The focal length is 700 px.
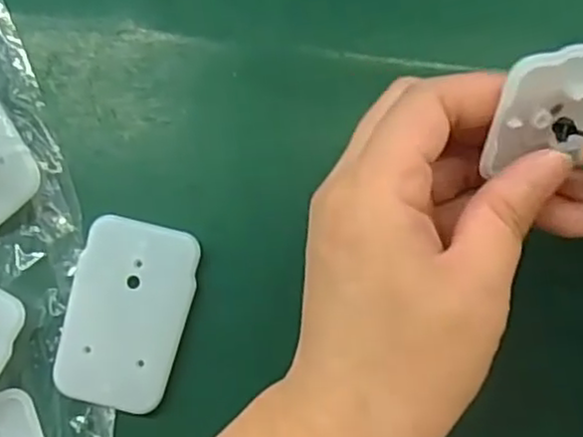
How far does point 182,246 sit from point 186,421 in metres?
0.07

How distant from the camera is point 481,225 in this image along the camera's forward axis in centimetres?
20.6

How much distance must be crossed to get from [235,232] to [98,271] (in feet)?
0.18

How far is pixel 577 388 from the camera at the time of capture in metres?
0.30

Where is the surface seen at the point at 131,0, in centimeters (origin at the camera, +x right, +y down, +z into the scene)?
(-6.5, -8.9, 28.0)

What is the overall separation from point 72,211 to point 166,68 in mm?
68

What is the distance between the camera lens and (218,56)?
0.908ft

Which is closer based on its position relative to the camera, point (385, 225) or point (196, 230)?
point (385, 225)

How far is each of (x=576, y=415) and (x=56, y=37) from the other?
0.870 ft

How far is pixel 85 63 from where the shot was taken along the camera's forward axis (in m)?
0.28

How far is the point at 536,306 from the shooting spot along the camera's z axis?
311mm

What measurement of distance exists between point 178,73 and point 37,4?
2.55 inches

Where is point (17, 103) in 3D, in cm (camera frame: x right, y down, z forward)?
(-10.7, -4.5, 26.9)

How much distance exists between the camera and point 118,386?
0.26 m

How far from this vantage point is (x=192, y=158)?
273 mm

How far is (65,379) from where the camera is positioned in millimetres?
261

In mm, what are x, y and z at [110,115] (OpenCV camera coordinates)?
(-71, -41, 274)

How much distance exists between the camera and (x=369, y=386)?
7.32 inches

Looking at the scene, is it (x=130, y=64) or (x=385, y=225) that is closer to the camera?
(x=385, y=225)

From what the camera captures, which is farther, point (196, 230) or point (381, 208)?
point (196, 230)

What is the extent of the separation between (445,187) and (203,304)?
0.10 m
